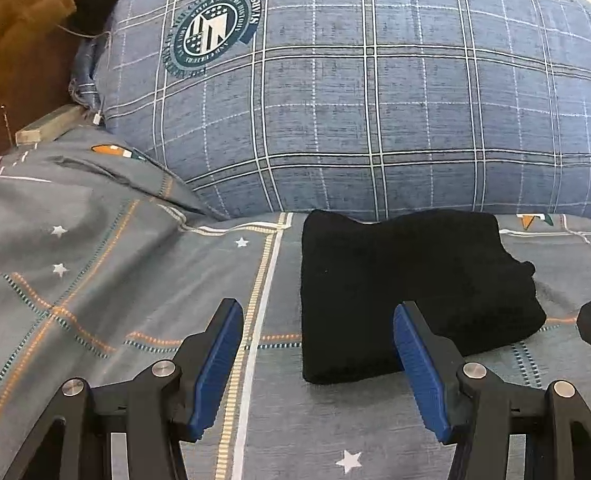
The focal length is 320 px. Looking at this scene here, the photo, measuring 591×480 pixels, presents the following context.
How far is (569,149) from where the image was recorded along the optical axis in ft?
1.223

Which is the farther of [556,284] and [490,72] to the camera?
[490,72]

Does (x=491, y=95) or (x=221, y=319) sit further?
(x=491, y=95)

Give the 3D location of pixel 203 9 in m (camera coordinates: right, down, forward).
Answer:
(-0.147, -0.348, 0.390)

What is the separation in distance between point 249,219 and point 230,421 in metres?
0.297

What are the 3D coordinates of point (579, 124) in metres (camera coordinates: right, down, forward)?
(0.470, -0.191, 0.359)

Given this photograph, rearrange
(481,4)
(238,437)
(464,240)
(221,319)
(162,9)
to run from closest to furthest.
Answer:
(221,319)
(238,437)
(464,240)
(481,4)
(162,9)

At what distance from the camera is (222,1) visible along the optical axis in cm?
38.5

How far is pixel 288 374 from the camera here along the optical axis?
0.759 feet

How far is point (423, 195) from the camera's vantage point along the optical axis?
1.435 ft

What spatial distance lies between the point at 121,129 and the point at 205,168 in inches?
6.43

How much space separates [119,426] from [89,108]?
0.581 meters

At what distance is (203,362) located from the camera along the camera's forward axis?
0.084m

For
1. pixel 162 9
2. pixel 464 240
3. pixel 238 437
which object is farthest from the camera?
pixel 162 9

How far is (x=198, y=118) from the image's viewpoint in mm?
426

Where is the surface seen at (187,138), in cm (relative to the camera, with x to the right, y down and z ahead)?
(-15.7, -14.5, 43.4)

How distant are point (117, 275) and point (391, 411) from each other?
0.900 feet

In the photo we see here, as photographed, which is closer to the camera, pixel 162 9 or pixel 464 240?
pixel 464 240

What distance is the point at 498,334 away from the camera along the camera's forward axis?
20.9 centimetres

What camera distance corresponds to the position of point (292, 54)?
396 mm

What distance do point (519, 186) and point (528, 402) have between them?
468 mm

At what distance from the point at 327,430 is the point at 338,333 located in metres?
0.068

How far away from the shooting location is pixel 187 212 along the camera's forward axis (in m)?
0.436
